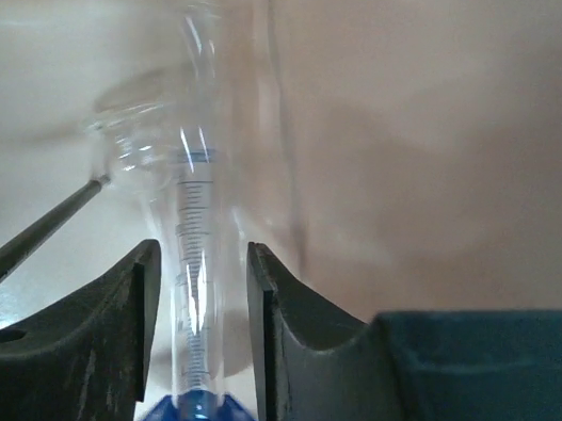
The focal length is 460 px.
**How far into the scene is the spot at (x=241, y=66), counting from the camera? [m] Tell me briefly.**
Looks like 0.186 m.

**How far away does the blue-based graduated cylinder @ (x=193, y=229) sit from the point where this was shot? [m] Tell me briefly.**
That's 0.194 m.

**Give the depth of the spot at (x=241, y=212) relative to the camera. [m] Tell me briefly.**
It's about 0.201 m away.

